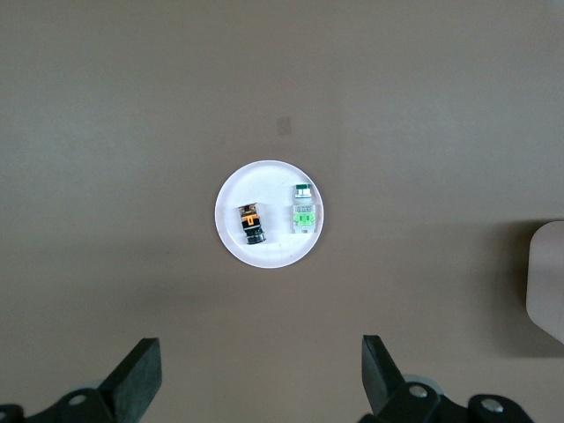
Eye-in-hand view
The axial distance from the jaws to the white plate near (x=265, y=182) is 43.4 centimetres.
